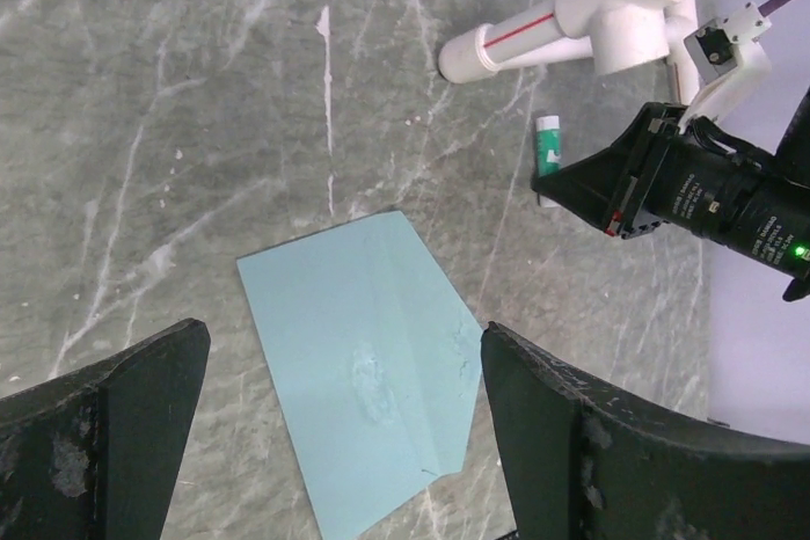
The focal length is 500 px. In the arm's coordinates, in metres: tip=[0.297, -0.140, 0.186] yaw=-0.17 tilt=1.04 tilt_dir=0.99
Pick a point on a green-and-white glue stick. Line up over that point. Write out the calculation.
Green-and-white glue stick: pixel (546, 125)
Spot straight below the gripper: (182, 304)
Offset right in the image ≈ 0.315 m
Offset up in the image ≈ 0.161 m
Image right, in the arm's axes = (cos(yaw), sin(yaw)) = (cos(-0.17), sin(-0.17)) = (0.986, -0.169)
Image up, in the arm's axes = (-sin(yaw), cos(yaw)) = (0.169, 0.986)
Move = offset right * image right + offset up * image up = 0.315 * (0.986, -0.169) + 0.161 * (0.169, 0.986) = (0.338, 0.106) m
New position = tip + move = (0.297, -0.140) + (0.338, 0.106) = (0.635, -0.034) m
Distance to move = sqrt(0.338^2 + 0.106^2) = 0.354 m
Already lined up (within 0.02 m)? 0.354 >= 0.02, so no
